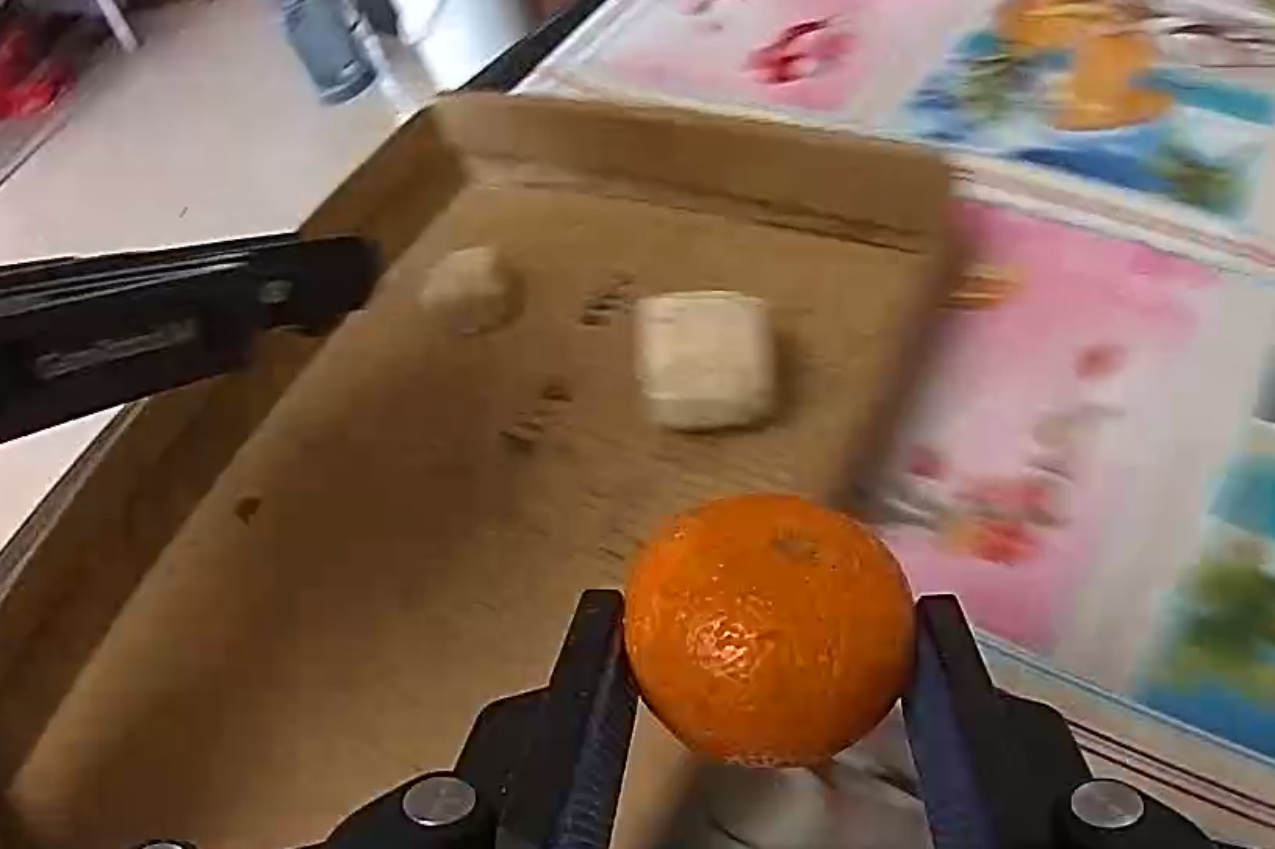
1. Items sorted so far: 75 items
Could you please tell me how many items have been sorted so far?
75 items
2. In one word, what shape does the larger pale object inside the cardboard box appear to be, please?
Square
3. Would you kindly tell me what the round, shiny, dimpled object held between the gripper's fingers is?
An orange
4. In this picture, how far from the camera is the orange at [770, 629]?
10.5 centimeters
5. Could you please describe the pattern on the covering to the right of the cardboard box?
It has colorful printed panels, including pink ones with red designs.
